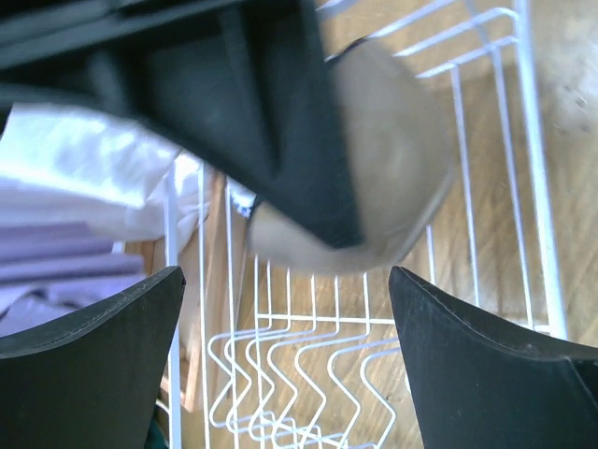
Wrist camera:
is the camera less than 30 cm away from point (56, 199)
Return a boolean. false
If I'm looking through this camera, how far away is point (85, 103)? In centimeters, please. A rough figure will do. around 10 cm
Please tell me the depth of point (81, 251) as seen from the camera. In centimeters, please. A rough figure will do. around 38 cm
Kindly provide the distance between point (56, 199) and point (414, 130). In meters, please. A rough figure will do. around 0.43 m
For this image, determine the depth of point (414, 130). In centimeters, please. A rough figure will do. around 13 cm
